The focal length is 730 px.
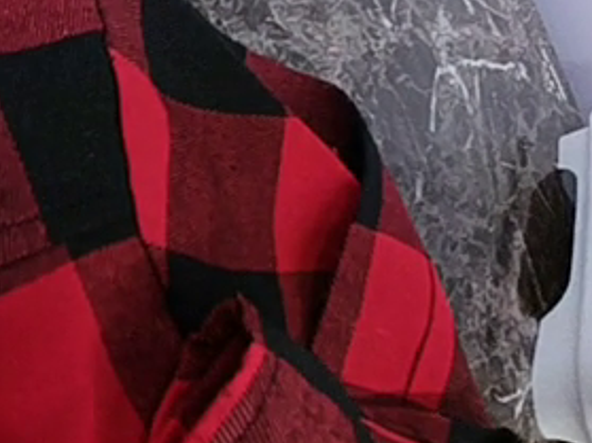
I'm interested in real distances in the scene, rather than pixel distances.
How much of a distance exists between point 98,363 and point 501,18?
353 mm

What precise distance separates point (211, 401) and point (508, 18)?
1.179 ft

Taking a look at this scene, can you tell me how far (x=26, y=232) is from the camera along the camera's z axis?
0.403 feet

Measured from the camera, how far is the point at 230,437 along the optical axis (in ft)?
0.416

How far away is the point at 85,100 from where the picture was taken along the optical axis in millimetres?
140

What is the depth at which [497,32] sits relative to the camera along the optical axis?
1.293ft

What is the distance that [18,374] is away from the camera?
0.117 metres

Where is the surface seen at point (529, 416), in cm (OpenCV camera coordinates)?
(10.0, 8.1, 29.1)

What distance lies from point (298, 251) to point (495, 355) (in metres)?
0.130

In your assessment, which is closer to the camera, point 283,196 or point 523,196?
point 283,196

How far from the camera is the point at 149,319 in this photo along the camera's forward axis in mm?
144

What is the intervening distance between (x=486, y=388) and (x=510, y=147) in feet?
0.449

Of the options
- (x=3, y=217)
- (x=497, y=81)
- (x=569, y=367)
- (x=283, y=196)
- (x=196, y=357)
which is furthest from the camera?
(x=497, y=81)

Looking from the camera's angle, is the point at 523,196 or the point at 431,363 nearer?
the point at 431,363

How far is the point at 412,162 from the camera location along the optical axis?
263 mm

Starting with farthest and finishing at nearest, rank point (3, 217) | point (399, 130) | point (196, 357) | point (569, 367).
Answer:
1. point (569, 367)
2. point (399, 130)
3. point (196, 357)
4. point (3, 217)

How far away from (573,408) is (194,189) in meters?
0.202

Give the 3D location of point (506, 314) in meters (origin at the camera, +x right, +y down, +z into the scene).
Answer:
(0.088, 0.038, 0.294)

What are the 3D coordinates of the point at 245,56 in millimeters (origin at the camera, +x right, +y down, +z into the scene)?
(-13, -46, 198)

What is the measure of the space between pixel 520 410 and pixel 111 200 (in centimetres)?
21.0

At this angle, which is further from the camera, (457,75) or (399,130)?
(457,75)

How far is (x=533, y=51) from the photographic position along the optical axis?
1.458ft

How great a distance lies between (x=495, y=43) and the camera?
0.385 m
